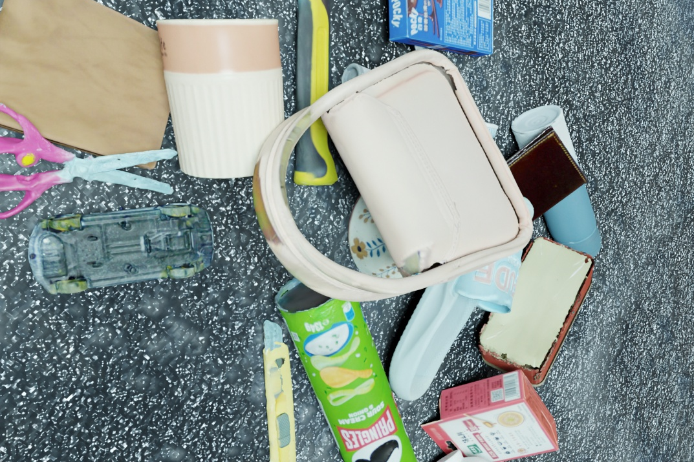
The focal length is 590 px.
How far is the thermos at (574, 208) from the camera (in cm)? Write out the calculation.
Edge pixels: (541, 106), (591, 256)
Actual size parallel to the image plane ≈ 20.5 cm
Size in the image = sqrt((591 - 541)^2 + (256 - 106)^2) = 158 px
Depth = focal length * actual size / size in the image = 590 * 20.5 / 158 = 76.6 cm
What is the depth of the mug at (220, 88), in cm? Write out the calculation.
Edge pixels: (220, 19), (220, 178)
Actual size parallel to the image plane ≈ 12.0 cm
Size in the image = 178 - 19 = 159 px
Depth = focal length * actual size / size in the image = 590 * 12.0 / 159 = 44.5 cm
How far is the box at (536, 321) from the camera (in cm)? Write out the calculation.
Edge pixels: (565, 246), (504, 371)
Actual size parallel to the image plane ≈ 16.9 cm
Size in the image = sqrt((565 - 504)^2 + (371 - 246)^2) = 139 px
Depth = focal length * actual size / size in the image = 590 * 16.9 / 139 = 71.7 cm
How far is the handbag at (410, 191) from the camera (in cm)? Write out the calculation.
Edge pixels: (266, 241), (492, 136)
Actual size parallel to the image plane ≈ 19.4 cm
Size in the image = sqrt((492 - 266)^2 + (241 - 136)^2) = 249 px
Depth = focal length * actual size / size in the image = 590 * 19.4 / 249 = 46.0 cm
